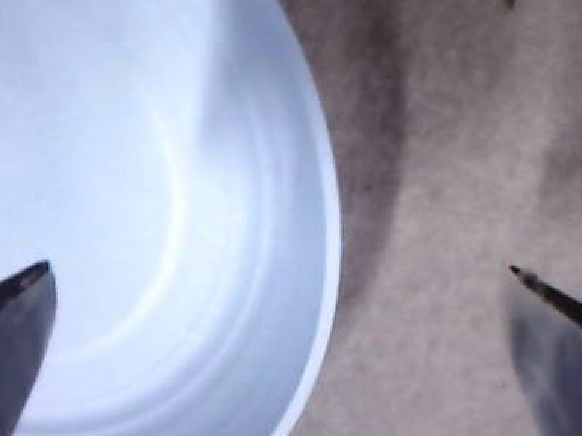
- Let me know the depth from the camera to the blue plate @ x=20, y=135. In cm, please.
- around 18.7 centimetres
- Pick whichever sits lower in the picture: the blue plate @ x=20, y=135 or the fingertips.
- the fingertips
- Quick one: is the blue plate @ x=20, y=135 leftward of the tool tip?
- yep
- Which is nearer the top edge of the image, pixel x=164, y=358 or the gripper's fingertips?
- the gripper's fingertips
